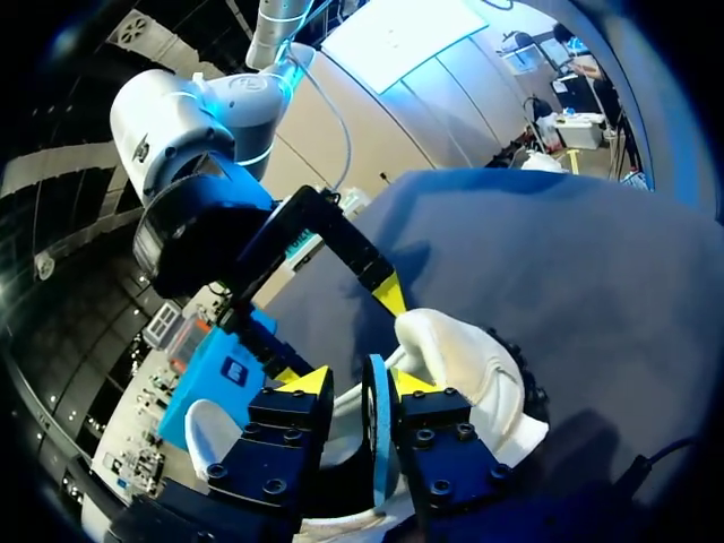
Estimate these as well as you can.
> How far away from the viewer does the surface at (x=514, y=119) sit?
The surface at (x=514, y=119) sits about 168.6 cm away.
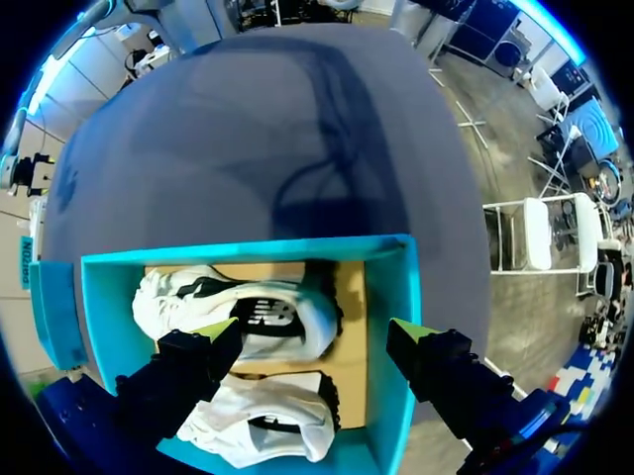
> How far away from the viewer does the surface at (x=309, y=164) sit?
The surface at (x=309, y=164) sits about 29.1 cm away.
